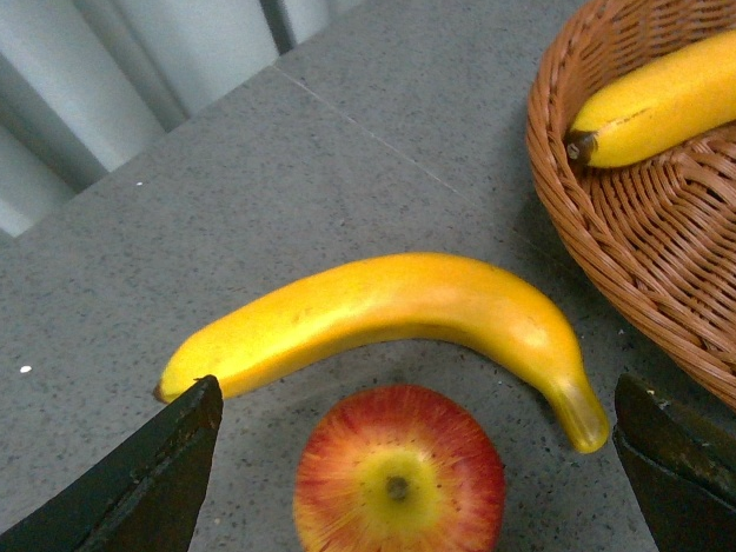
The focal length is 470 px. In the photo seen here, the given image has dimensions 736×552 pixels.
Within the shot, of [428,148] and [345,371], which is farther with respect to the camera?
[428,148]

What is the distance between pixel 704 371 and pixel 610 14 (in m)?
0.18

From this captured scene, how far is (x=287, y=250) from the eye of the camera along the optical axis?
0.27 metres

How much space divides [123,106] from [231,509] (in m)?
0.27

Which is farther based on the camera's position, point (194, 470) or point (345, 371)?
point (345, 371)

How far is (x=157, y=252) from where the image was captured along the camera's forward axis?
28.1 cm

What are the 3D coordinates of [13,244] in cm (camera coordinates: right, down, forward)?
(-23.2, -2.1, 30.5)

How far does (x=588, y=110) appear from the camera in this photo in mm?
215

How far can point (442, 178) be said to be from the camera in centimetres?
27.5

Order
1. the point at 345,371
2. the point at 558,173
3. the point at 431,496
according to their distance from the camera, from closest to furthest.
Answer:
the point at 431,496, the point at 558,173, the point at 345,371

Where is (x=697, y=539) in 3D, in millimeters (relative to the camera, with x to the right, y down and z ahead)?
(54, 43, 76)

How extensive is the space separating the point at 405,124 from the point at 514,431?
19.8 cm

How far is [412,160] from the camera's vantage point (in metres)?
0.29

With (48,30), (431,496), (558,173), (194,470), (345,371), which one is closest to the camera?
(194,470)

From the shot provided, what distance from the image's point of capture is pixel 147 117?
33.8cm

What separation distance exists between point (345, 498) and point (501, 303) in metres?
0.10

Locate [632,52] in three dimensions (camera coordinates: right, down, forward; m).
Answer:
(0.140, -0.118, 0.249)

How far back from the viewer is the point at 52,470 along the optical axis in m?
0.22

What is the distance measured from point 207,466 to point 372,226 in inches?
7.41

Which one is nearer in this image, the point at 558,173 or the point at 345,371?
the point at 558,173

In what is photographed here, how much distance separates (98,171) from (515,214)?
0.29 meters

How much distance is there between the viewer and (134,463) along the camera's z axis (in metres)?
0.07

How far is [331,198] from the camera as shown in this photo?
0.921ft
